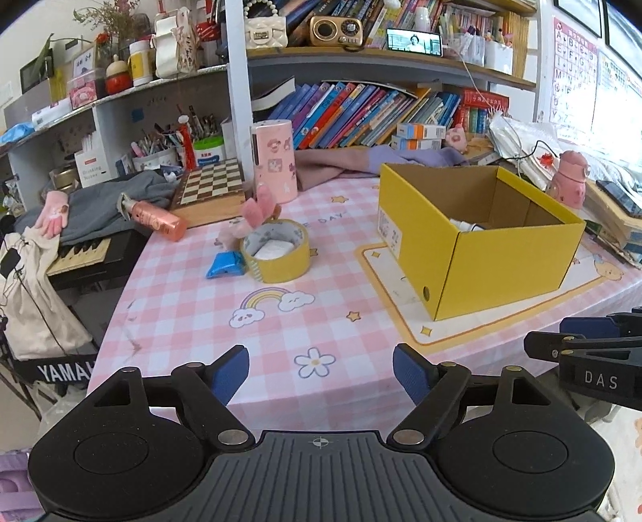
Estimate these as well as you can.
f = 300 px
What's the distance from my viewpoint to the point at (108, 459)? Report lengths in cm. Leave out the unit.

4.3

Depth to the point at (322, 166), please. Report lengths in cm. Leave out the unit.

67.3

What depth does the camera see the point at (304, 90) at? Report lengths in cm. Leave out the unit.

68.2

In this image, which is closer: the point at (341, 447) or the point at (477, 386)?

point at (341, 447)

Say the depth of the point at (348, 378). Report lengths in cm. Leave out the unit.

27.4

